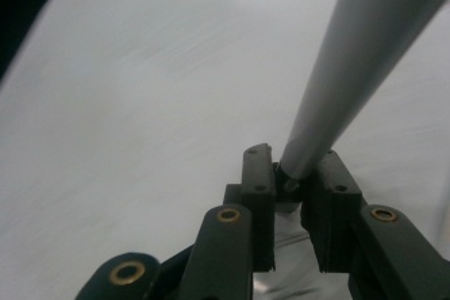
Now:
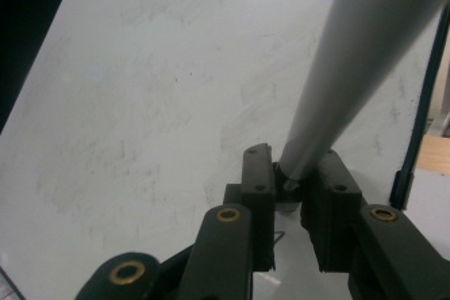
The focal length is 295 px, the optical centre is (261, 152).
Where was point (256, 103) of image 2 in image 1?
hidden
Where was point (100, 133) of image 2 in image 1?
[77, 182]
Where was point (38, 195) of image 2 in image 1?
[0, 240]
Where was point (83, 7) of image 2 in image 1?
[68, 22]
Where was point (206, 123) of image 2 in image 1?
[197, 205]
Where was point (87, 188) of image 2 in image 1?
[57, 247]
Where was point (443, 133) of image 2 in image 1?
hidden
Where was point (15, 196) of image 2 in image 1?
out of view
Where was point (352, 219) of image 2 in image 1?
on the gripper
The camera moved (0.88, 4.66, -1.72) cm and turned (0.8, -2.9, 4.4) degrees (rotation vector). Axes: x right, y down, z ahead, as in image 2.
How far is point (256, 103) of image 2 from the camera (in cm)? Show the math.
In image 1: hidden, so can't triangulate
Depth ≈ 15.0 cm
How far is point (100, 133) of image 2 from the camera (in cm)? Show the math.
In image 1: (77, 182)
Lens distortion: small
With the camera's turn undone = (77, 182) rotated by (-0.8, 2.9, -4.4) degrees = (100, 198)
Shift in y = 198 − 133 = 65 px
Pixels from centre = 198 − 152 = 46 px
Depth = (focal length × move down − pixels from centre × move ahead) ÷ shift = (295 × 4.66 − 46 × (-1.72)) ÷ 65 = (1374.7 − (-79.12)) ÷ 65 = 1453.82 ÷ 65 = 22.4 cm
